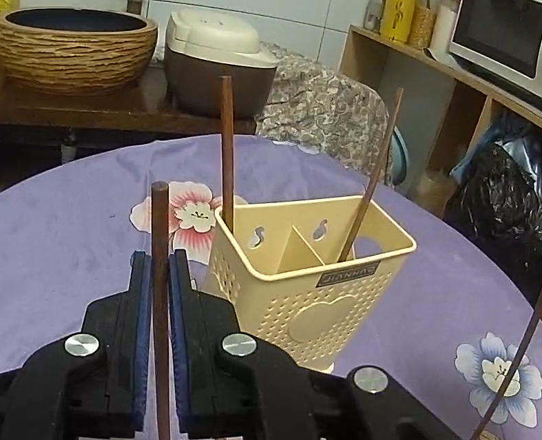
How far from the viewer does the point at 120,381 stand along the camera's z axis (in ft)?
0.229

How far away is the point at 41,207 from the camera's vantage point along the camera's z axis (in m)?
0.448

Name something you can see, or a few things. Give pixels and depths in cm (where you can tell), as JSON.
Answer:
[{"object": "woven basin", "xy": [77, 52], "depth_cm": 68.9}, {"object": "microwave", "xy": [518, 32]}, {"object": "cream perforated utensil holder", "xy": [304, 279], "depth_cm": 25.4}, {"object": "brown chopstick", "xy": [161, 314]}, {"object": "rice cooker", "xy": [218, 59], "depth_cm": 74.8}, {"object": "purple flowered tablecloth", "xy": [36, 245], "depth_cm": 39.7}]

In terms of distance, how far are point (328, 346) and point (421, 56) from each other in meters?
0.981

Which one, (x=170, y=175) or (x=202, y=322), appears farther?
(x=170, y=175)

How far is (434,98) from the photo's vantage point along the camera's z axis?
125.9 cm

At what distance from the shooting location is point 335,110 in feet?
3.044

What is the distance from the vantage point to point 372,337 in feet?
1.427

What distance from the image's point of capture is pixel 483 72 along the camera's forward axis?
3.286 ft

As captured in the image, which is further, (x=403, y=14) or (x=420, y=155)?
(x=420, y=155)

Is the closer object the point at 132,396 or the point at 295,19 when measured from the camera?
the point at 132,396

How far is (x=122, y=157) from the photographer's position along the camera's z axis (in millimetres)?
572

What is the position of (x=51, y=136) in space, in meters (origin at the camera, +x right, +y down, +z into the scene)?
(-0.619, -0.231, 1.070)

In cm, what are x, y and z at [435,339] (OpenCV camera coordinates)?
(19.6, 14.1, 45.3)

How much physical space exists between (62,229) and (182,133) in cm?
44.1

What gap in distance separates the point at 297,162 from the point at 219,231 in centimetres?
45.4

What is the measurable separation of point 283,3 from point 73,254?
1108 mm

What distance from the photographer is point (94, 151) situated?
1.015 meters
